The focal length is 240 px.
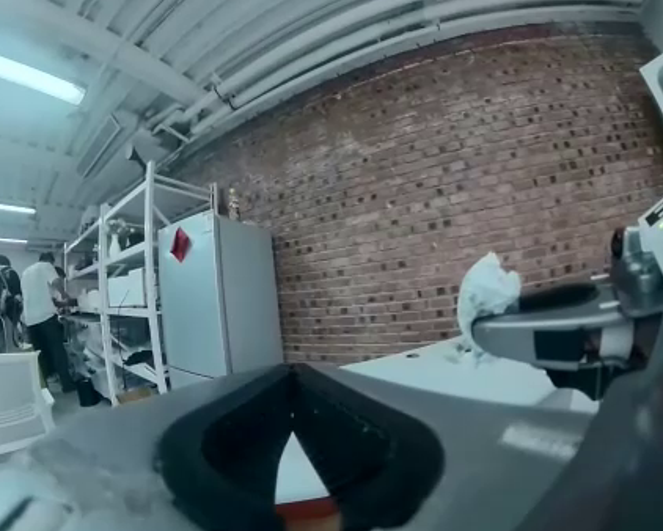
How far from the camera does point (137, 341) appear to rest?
1.752 metres

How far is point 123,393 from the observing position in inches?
48.16

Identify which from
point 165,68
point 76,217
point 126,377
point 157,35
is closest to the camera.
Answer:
point 157,35

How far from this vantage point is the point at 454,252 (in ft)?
3.916

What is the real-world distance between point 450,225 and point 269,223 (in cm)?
109.7

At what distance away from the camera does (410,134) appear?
1.229 meters

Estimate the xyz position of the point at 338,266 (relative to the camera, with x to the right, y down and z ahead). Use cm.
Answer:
(4.3, 0.5, 140.2)

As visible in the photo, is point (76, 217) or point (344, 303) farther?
point (76, 217)

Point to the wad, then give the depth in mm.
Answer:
(487,289), 167 mm

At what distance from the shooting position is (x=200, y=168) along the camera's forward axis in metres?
1.790

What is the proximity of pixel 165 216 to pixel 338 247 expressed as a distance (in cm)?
150.6

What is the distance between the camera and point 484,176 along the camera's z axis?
111.7cm

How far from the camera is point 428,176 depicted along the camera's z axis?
1216mm

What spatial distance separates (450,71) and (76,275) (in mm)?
3901

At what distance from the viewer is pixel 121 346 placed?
1.541 metres

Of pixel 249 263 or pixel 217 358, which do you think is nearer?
pixel 217 358

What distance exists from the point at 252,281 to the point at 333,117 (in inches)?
45.55

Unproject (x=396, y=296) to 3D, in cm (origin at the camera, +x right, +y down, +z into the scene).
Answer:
(35.3, 16.6, 130.0)
